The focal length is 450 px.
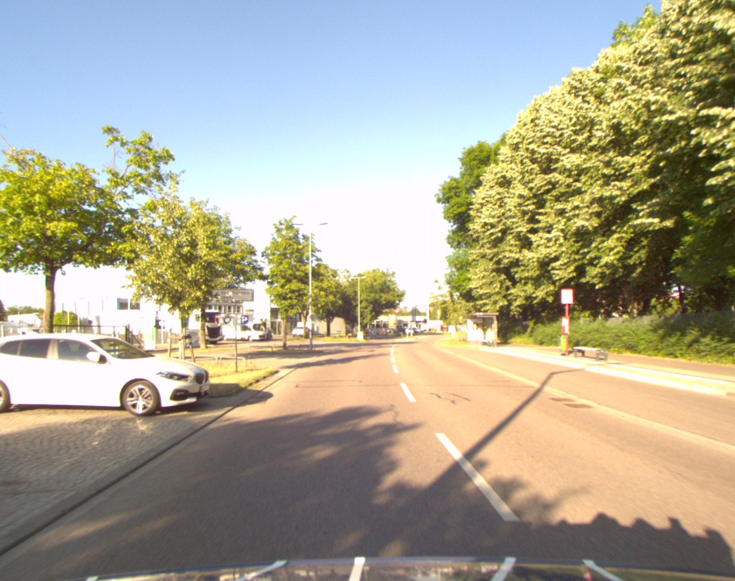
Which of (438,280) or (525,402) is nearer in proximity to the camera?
(525,402)

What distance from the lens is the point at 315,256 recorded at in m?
33.9

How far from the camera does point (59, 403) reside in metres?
7.59

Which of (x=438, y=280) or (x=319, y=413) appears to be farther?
(x=438, y=280)

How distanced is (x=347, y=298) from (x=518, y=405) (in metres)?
54.8

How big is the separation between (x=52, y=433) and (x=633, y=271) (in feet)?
87.4

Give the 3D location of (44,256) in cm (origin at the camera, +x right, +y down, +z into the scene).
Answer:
(-1091, -109, 1503)

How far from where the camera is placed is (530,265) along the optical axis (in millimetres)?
28746

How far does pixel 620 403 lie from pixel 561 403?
1201mm

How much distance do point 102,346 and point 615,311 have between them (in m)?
29.8

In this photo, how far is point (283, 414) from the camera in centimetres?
875

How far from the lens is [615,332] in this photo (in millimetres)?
21982

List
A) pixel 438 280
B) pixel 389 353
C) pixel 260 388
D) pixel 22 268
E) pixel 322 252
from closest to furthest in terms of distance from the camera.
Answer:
1. pixel 260 388
2. pixel 22 268
3. pixel 389 353
4. pixel 322 252
5. pixel 438 280

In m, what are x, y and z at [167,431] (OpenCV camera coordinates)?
(-3.41, 2.40, 7.31)

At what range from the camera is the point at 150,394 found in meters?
7.69

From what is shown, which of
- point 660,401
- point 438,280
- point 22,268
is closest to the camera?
point 660,401

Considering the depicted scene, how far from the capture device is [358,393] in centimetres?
1114

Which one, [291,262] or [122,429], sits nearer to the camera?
[122,429]

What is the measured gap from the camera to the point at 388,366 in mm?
17790

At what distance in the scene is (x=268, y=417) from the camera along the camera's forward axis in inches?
336

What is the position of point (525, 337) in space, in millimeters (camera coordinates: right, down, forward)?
(12376, 3741, 34777)

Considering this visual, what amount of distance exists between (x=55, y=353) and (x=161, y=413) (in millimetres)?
2253

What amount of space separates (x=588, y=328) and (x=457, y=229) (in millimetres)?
21672
